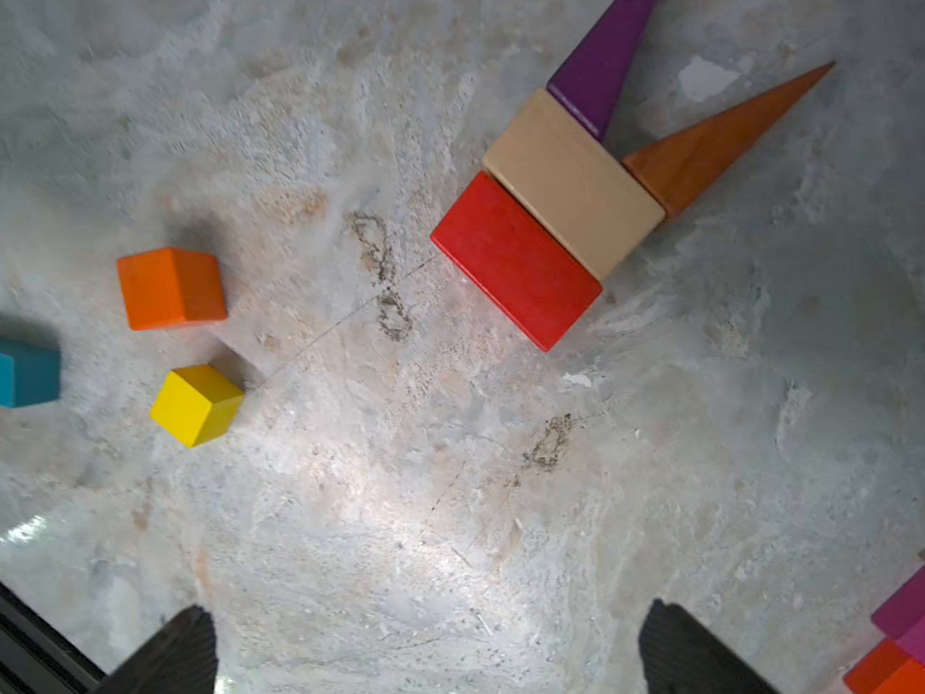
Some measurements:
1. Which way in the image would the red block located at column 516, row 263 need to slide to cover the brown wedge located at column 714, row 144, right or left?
right
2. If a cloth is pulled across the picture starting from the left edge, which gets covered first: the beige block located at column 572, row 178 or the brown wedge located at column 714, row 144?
the beige block
